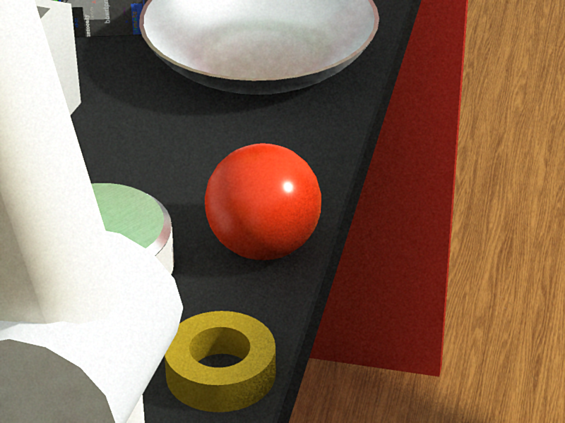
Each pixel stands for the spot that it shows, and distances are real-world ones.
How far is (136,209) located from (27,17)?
350 mm

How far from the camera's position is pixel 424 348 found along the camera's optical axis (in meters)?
1.77

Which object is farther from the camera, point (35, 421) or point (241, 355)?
point (241, 355)

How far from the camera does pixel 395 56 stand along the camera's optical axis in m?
1.09

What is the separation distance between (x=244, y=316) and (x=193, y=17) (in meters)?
0.33

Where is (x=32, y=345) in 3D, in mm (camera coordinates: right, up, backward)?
(-94, -50, -585)

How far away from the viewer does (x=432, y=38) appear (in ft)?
5.02

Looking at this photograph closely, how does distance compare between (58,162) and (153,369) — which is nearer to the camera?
(58,162)

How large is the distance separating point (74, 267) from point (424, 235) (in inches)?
43.74

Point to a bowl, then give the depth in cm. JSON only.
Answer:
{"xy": [258, 40], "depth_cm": 109.8}

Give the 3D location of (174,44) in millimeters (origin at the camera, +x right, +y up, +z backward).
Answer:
(-75, 116, -1077)

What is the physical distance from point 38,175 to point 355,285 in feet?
3.90

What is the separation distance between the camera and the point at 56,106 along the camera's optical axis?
1.849 feet

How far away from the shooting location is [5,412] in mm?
612

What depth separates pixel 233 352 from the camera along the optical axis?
83.8 centimetres

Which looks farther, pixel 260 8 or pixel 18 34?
pixel 260 8

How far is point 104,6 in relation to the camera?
109.7cm

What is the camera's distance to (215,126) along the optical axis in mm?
1018
